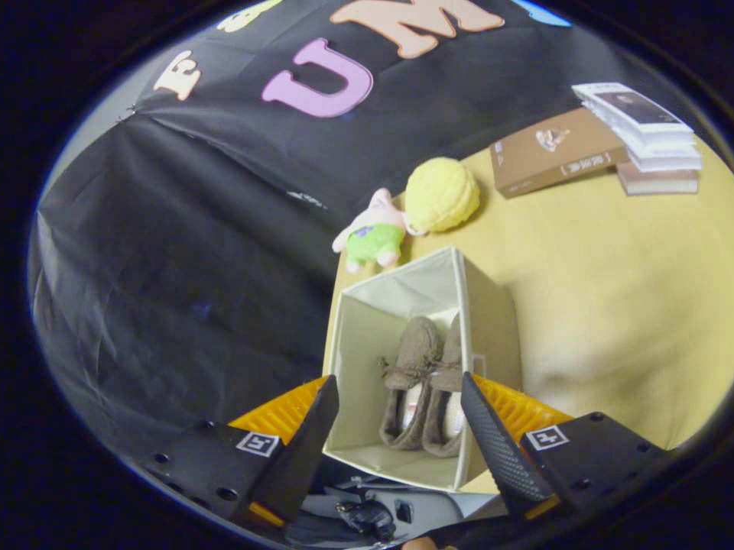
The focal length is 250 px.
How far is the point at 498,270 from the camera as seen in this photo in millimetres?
368

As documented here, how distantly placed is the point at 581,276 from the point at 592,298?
0.040 meters

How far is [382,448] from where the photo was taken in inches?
10.60

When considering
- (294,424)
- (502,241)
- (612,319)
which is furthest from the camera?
(502,241)

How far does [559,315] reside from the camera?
258 mm

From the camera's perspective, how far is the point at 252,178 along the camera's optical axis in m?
0.830

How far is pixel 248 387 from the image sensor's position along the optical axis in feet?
1.953

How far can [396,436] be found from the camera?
0.943 feet

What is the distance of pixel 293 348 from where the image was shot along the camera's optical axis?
2.499 feet

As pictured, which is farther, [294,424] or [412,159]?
[412,159]

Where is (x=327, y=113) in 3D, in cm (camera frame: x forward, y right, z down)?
(63.9, -14.9, -59.2)

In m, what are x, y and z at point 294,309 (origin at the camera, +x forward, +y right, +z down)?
(0.823, -0.248, 0.132)

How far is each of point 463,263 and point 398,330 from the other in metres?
0.223

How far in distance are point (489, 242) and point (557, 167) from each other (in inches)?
8.01

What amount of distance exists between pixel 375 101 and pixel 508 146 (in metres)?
0.438

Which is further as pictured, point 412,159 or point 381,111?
point 412,159

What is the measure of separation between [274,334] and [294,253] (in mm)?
341

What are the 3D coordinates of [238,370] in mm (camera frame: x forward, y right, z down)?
(612, -383, 308)

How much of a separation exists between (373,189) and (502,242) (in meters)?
0.650

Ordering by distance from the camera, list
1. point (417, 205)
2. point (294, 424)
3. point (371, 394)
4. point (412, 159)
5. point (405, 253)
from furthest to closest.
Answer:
point (412, 159), point (405, 253), point (417, 205), point (371, 394), point (294, 424)

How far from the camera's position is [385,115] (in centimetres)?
62.7

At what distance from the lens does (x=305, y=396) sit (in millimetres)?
116

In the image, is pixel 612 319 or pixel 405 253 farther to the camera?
pixel 405 253
